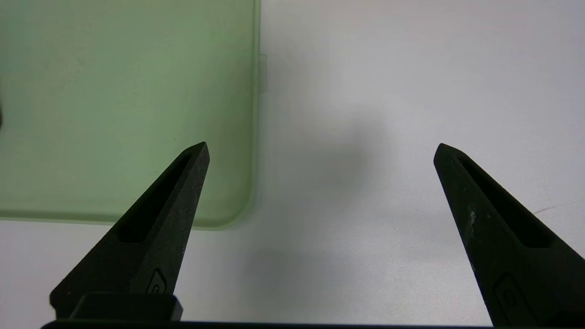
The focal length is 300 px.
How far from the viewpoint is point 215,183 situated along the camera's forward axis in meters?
0.24

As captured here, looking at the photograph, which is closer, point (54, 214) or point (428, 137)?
point (428, 137)

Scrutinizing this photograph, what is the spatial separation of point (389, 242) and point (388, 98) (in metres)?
0.11

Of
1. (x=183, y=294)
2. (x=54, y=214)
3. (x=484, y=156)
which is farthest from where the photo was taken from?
(x=54, y=214)

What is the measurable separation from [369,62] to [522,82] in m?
0.11

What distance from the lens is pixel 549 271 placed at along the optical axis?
0.06 meters

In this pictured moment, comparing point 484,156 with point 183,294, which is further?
point 183,294

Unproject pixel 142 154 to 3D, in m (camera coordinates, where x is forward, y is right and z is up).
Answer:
(0.251, -0.130, 0.010)

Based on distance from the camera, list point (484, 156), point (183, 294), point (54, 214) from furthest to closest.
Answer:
point (54, 214), point (183, 294), point (484, 156)

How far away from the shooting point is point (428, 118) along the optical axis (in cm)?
21.6

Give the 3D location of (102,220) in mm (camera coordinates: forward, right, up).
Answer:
(255, -167, -47)

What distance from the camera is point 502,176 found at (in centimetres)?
20.6

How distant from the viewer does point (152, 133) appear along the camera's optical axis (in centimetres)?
25.1

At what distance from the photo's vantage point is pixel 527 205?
0.20 metres

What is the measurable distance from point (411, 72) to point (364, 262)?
145mm

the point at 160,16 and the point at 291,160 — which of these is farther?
the point at 160,16

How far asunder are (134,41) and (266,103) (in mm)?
133

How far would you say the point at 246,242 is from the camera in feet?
0.77

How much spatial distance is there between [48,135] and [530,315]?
0.35 metres

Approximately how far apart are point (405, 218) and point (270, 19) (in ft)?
0.62

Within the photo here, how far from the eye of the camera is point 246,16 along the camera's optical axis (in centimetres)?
24.2

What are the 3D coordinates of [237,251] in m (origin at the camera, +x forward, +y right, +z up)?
(0.235, -0.045, -0.067)

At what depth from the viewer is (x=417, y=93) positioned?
218 millimetres
